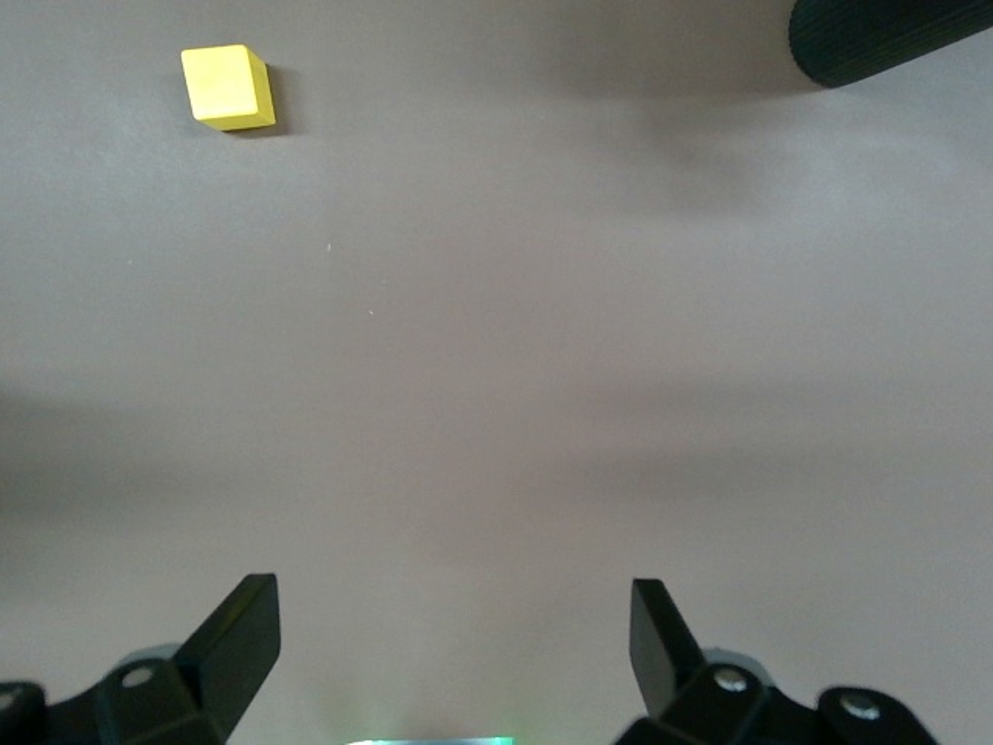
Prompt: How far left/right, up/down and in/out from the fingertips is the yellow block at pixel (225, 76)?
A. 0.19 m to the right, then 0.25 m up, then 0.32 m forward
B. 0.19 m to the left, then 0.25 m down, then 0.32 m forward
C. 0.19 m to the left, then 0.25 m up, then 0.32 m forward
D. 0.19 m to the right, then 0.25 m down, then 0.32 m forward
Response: C. 0.19 m to the left, then 0.25 m up, then 0.32 m forward

